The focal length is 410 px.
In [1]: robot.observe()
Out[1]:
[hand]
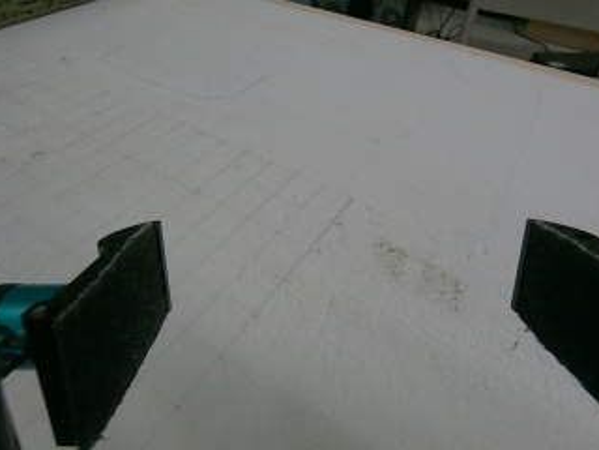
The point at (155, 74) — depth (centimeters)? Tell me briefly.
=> The depth is 33.9 cm.
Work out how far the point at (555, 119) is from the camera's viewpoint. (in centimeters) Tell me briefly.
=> Maybe 31.4 cm.
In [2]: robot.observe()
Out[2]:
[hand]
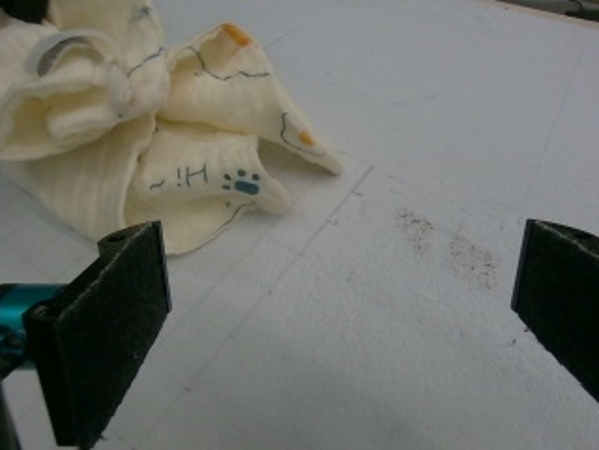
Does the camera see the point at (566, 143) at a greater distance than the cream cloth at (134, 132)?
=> yes
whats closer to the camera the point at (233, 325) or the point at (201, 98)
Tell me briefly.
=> The point at (233, 325) is nearer the lens.
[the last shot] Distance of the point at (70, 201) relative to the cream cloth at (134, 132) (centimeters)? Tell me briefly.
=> Straight line: 4.3 cm.
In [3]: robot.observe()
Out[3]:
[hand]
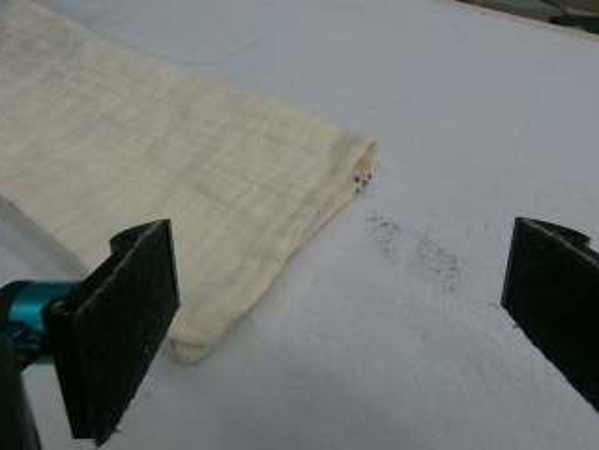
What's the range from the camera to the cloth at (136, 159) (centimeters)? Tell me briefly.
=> It's roughly 22.3 cm from the lens.
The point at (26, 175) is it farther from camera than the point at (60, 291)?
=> yes
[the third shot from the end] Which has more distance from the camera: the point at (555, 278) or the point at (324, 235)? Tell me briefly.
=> Farther: the point at (324, 235)
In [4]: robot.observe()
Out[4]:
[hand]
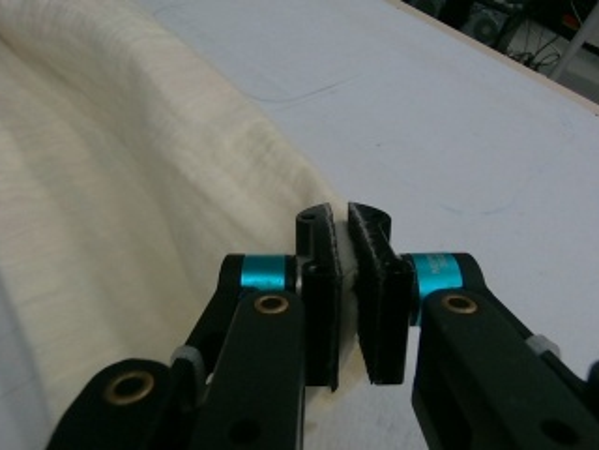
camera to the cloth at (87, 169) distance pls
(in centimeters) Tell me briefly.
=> 18.9 cm from the camera.
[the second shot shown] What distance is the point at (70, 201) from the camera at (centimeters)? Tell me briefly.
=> Somewhere near 18.5 cm.
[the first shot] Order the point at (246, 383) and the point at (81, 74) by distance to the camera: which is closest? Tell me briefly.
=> The point at (246, 383) is the nearer one.
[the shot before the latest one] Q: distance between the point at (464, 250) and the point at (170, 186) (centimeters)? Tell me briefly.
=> approx 14.7 cm
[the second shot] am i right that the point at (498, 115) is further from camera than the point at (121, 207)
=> yes
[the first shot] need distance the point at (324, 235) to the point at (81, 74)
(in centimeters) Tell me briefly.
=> Close to 26.4 cm.
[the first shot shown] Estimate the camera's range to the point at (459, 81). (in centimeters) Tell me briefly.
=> I'd estimate 35.3 cm.
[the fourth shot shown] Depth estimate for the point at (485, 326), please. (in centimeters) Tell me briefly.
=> Roughly 6.3 cm.
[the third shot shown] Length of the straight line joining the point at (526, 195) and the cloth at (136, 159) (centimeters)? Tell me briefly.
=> The distance is about 21.0 cm.
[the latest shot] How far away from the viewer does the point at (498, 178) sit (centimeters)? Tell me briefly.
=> 23.9 cm, roughly.
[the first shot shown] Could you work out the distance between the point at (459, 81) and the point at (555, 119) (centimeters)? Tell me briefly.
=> 8.2 cm
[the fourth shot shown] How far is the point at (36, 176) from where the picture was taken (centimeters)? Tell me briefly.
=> Maybe 18.2 cm.
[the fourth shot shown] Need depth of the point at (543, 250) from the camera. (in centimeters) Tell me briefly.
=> The depth is 20.6 cm.
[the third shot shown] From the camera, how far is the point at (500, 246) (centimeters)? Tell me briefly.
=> Somewhere near 18.9 cm.
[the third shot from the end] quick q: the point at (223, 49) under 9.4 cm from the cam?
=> no
